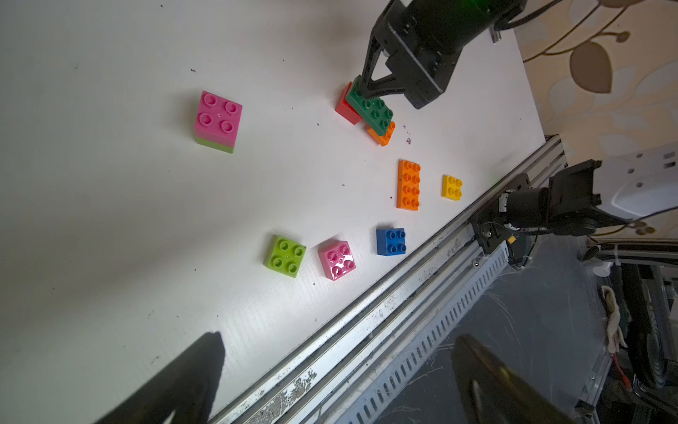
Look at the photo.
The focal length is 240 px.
Give me the range from the camera to the point at [154, 193].
A. 20.3 cm
B. 10.9 cm
C. 37.8 cm
=> A
The point at [361, 334] — depth?
A. 6.3 cm
B. 2.9 cm
C. 28.6 cm
D. 13.4 cm
=> C
what is distance of the point at [131, 186] to the camera
A. 10.1 cm
B. 19.7 cm
=> B
Say the depth of the point at [211, 353].
A. 16.1 cm
B. 55.3 cm
C. 29.8 cm
D. 8.7 cm
=> D
How far is the point at [131, 186] from the point at [154, 193]?
A. 2.7 cm
B. 1.6 cm
=> B
Length of the straight line joining the point at [388, 361] and the point at [361, 334]?
A. 10.7 cm
B. 2.6 cm
C. 5.3 cm
=> C
Measure how much further back the point at [605, 307] is relative to the point at [252, 30].
A. 62.7 cm
B. 36.5 cm
C. 107.9 cm
=> B
